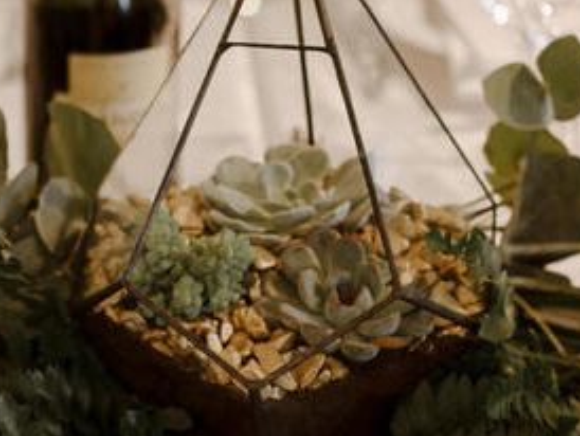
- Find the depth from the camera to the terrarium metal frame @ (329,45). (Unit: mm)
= 1105
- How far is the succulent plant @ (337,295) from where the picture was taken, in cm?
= 109
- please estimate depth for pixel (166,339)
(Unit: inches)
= 43
